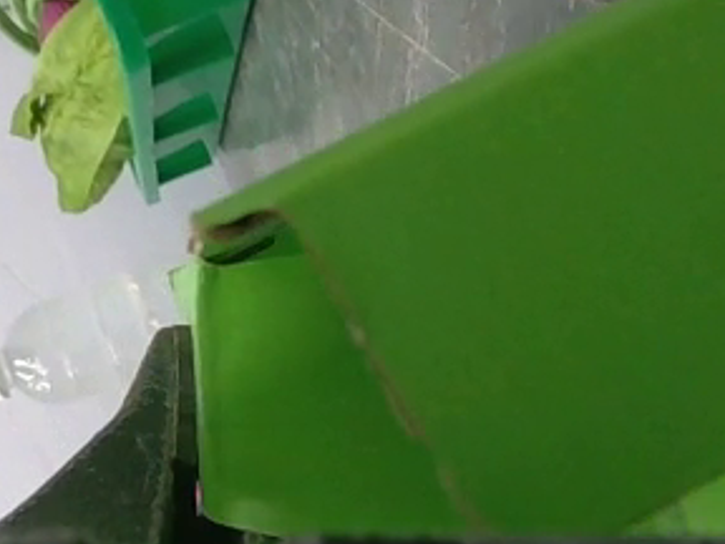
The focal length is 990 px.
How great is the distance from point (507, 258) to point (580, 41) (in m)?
0.018

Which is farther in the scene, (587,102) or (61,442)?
(61,442)

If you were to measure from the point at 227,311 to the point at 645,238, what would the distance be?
0.039 meters

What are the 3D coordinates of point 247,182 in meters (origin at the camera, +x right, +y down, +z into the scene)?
(-0.072, -0.056, 0.612)

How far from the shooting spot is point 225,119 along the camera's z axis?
596mm

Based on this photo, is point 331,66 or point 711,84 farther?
point 331,66

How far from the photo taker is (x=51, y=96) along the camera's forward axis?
19.11 inches

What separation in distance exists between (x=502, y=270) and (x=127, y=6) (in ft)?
1.004

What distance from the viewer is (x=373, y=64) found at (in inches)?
11.32

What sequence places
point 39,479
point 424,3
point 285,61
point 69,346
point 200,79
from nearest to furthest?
point 424,3, point 285,61, point 200,79, point 69,346, point 39,479

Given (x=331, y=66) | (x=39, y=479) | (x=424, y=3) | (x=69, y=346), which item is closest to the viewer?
(x=424, y=3)

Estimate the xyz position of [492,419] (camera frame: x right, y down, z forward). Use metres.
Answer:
(0.009, 0.010, 0.072)

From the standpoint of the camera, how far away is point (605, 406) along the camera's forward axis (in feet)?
0.235

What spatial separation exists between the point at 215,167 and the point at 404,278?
729 mm

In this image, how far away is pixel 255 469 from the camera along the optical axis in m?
0.091

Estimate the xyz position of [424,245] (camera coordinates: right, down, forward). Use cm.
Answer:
(0.4, -0.2, 7.4)

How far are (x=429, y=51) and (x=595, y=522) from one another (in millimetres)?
187

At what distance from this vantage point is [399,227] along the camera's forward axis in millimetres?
74

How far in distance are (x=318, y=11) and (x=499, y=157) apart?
0.843 feet

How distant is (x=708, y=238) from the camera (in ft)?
0.240

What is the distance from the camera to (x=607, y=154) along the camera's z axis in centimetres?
7.4

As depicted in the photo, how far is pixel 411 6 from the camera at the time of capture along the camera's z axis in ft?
0.794
